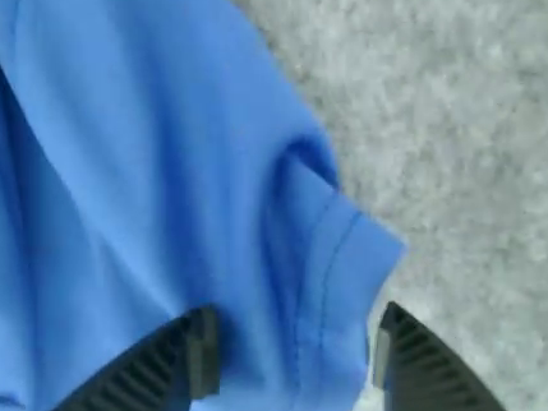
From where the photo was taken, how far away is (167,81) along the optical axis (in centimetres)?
11.3

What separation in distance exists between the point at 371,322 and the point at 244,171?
0.153ft

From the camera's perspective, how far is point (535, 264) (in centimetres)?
13.6

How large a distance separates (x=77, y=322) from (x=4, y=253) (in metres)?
0.022

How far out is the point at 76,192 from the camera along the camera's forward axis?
0.382ft

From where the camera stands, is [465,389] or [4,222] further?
[4,222]

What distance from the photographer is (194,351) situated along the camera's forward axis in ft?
0.383

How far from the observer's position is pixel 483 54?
0.121 m

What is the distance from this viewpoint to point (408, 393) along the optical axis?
99 mm

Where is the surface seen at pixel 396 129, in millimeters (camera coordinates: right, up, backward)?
(26, 16, -125)

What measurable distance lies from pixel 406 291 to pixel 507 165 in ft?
0.118

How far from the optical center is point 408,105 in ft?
0.406

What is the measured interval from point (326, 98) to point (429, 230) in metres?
0.039

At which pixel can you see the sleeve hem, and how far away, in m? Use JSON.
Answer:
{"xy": [335, 291], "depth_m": 0.124}

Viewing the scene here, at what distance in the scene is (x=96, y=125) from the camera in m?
0.113

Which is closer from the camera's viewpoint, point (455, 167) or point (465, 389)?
point (465, 389)

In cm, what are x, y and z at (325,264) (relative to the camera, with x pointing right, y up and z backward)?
(1.1, -1.3, -12.3)
